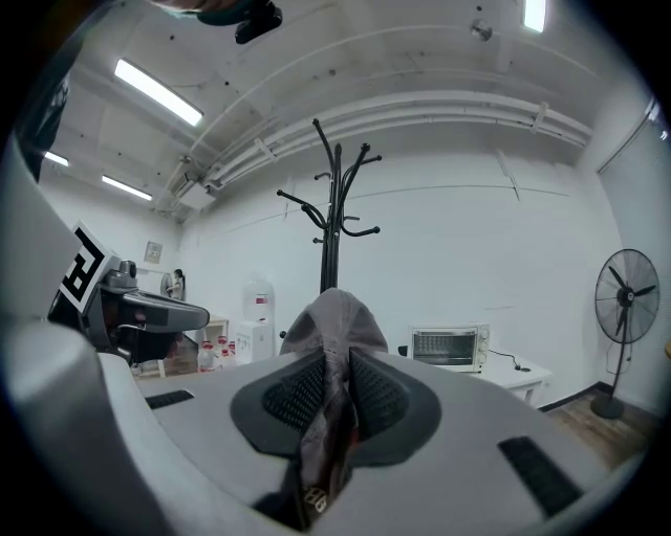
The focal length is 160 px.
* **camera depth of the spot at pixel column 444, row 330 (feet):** 2.2
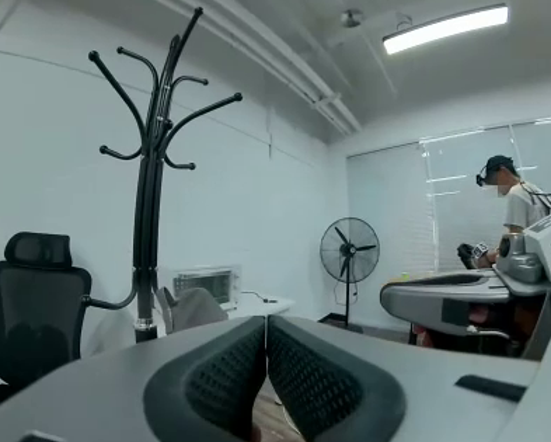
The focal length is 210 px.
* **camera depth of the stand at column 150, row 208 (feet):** 1.4
